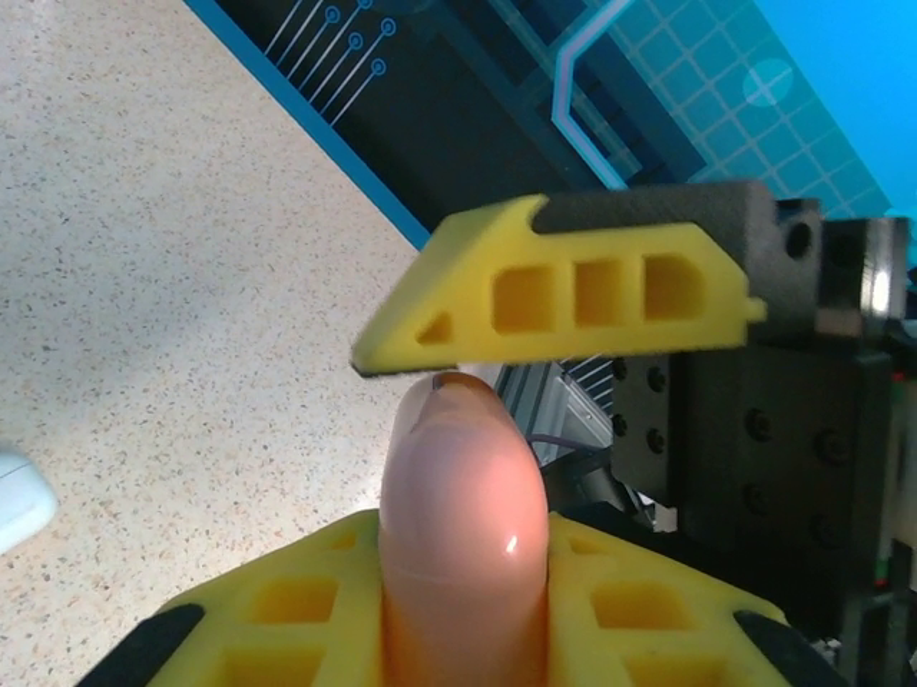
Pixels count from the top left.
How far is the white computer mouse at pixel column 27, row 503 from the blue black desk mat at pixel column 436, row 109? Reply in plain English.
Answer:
Around 541 millimeters.
